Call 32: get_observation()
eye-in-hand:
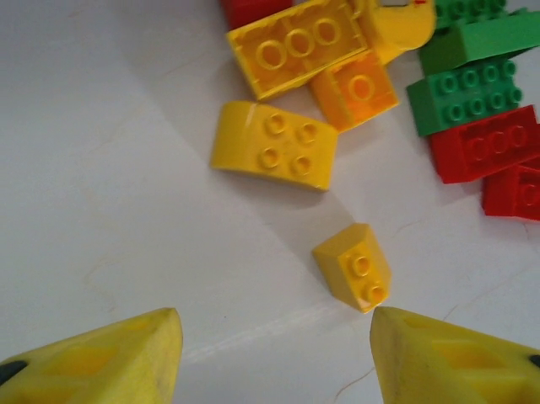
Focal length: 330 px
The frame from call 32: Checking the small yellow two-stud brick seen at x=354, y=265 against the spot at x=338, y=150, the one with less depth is the small yellow two-stud brick seen at x=354, y=265.
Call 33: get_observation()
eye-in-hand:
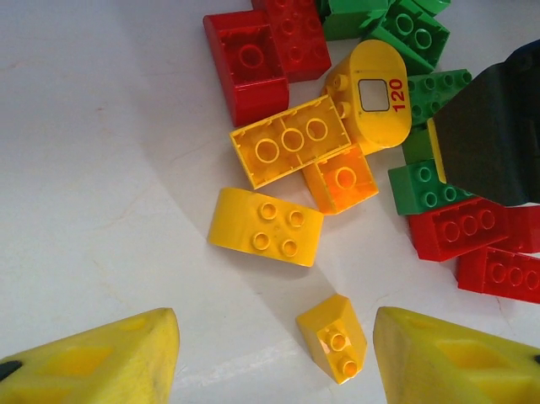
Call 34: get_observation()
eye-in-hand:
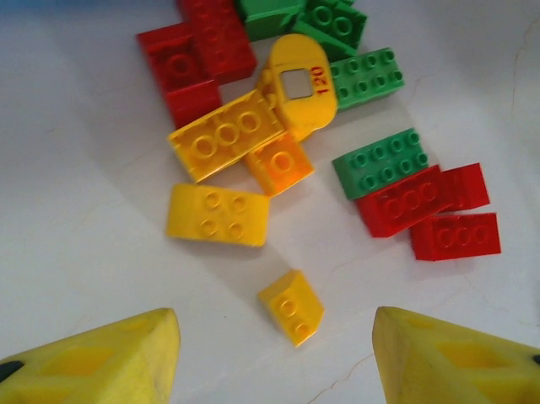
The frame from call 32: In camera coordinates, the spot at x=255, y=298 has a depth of 16.9 centimetres.
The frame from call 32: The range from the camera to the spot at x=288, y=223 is 17.5 centimetres.
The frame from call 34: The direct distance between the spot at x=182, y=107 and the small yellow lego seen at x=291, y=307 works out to 13.3 centimetres.
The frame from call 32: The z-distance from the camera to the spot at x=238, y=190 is 16.7 centimetres.
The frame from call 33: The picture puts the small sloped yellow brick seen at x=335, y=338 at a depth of 17.1 centimetres.
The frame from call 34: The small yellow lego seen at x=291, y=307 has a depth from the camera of 18.9 centimetres.
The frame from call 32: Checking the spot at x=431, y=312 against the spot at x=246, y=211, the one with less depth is the spot at x=246, y=211.
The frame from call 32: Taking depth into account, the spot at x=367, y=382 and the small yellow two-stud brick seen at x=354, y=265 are 8.6 centimetres apart.
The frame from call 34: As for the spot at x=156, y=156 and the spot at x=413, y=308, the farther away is the spot at x=413, y=308.
